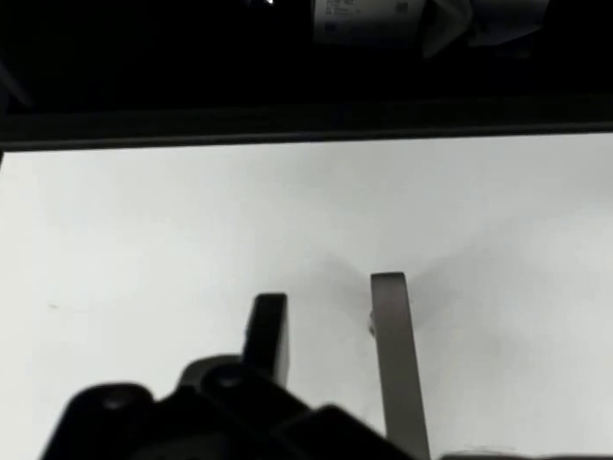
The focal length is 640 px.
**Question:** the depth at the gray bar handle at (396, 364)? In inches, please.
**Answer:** Maybe 9 in.

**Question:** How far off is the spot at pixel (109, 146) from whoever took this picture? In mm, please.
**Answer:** About 290 mm.

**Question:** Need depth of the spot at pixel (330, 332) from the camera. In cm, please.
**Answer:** Its depth is about 23 cm.

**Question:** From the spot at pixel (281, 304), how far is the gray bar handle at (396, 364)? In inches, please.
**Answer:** About 3 in apart.

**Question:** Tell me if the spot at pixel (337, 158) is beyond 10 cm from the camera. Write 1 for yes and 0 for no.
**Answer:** 1

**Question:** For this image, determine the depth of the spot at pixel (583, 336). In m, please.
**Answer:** Around 0.22 m.

